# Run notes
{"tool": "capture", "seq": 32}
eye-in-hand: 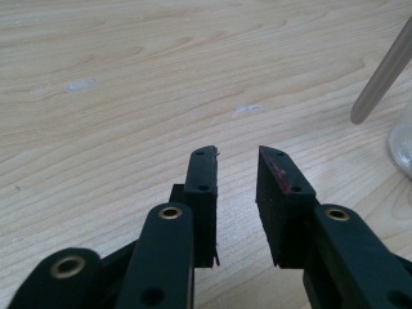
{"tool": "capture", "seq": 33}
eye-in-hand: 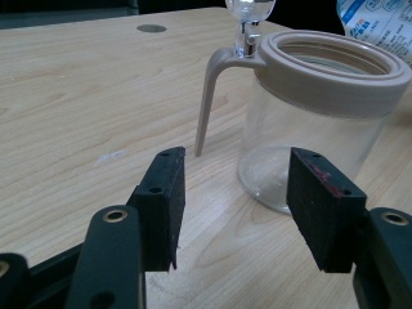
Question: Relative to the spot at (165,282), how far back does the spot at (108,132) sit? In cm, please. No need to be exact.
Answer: About 9 cm further away.

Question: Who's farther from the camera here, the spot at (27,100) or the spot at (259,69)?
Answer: The farther one is the spot at (27,100).

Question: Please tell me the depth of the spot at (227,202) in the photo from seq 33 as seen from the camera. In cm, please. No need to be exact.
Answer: About 18 cm from the camera.

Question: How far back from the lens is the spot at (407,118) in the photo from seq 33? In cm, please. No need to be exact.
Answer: I'd estimate 30 cm.

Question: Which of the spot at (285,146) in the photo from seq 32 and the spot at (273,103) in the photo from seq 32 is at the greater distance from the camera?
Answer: The spot at (273,103) in the photo from seq 32 is further.

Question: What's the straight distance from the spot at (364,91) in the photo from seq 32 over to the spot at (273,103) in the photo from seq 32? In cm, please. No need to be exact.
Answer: My estimate is 7 cm.

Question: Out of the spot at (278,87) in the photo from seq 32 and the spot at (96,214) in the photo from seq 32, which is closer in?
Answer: The spot at (96,214) in the photo from seq 32, it seems.

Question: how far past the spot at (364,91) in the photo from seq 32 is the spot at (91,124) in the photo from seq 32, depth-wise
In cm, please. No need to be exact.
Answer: The spot at (91,124) in the photo from seq 32 sits 3 cm further back.

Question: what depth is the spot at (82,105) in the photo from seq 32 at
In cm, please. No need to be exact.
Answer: It's 20 cm away.

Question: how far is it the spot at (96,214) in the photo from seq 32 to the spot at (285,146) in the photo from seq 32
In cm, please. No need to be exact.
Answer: Close to 12 cm.

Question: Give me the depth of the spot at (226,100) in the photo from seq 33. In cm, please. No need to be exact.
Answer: The spot at (226,100) in the photo from seq 33 sits about 29 cm away.

